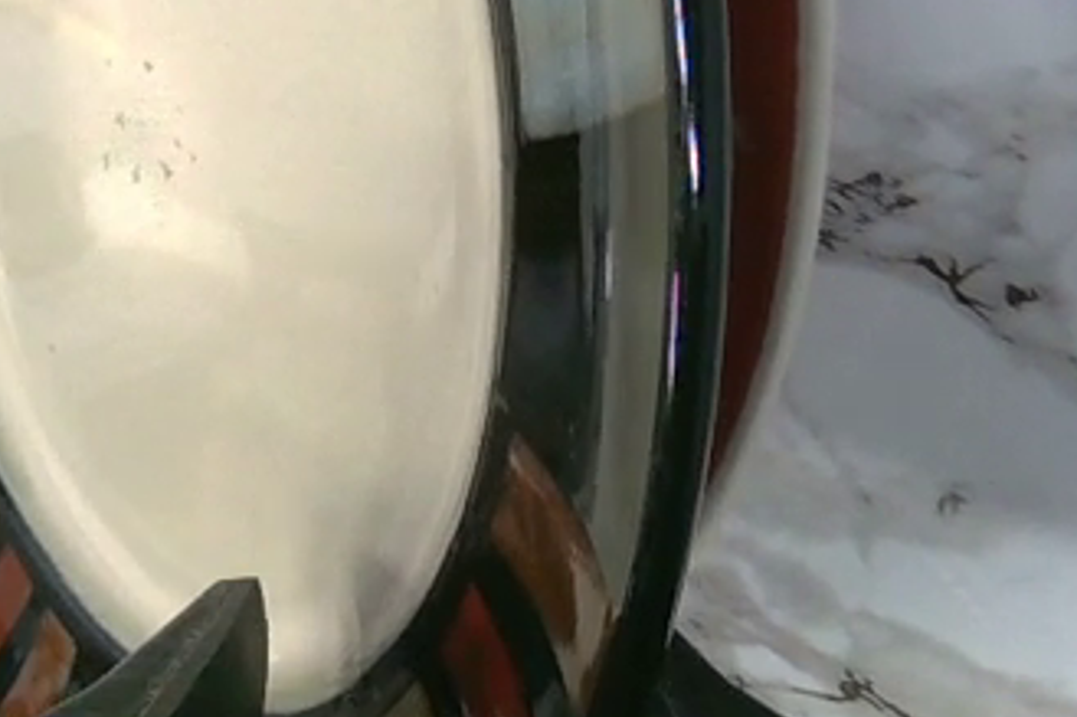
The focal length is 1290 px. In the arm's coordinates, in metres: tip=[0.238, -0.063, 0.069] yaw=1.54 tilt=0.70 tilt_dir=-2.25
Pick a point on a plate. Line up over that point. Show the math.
Plate: pixel (148, 325)
Where the gripper would land: (422, 607)
Error right in the picture ≈ -0.064 m
Error up in the picture ≈ 0.014 m
Picture right, in the arm's axes = (cos(yaw), sin(yaw)) = (cos(1.54), sin(1.54)) = (0.031, 1.000)
Picture up, in the arm's axes = (-sin(yaw), cos(yaw)) = (-1.000, 0.031)
Move = error right * picture right + error up * picture up = -0.064 * (0.031, 1.000) + 0.014 * (-1.000, 0.031) = (-0.016, -0.064) m
New position = tip + move = (0.238, -0.063) + (-0.016, -0.064) = (0.222, -0.127) m
Distance to move = sqrt((-0.016)^2 + (-0.064)^2) = 0.066 m
Already lined up (within 0.02 m)? 0.066 >= 0.02, so no
